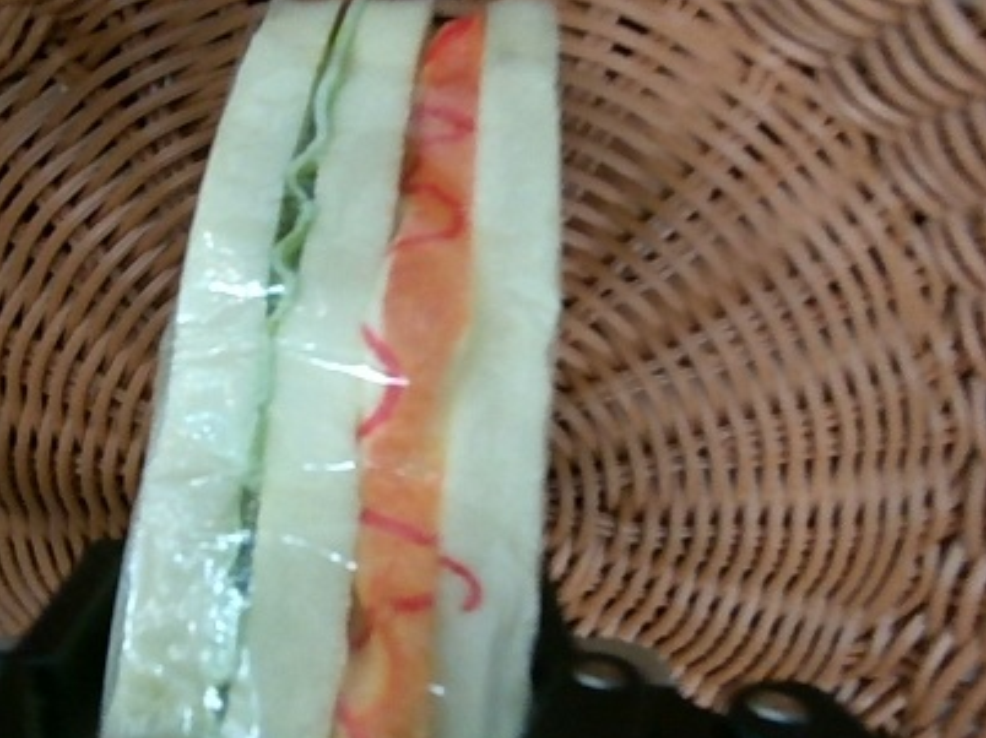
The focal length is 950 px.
For alignment with the sandwich at <359, 459>, how much vertical motion in the tool frame does the gripper need in cm?
up: 3.8
For alignment with the woven basket at <830, 290>, how much vertical motion in the tool frame does the gripper need in cm?
up: 4.7
remaining gripper advance to the woven basket at <830, 290> in cm?
1.9
The gripper needs to line up with the woven basket at <830, 290>; what side-to-side move does that take in cm?
right: 9.3
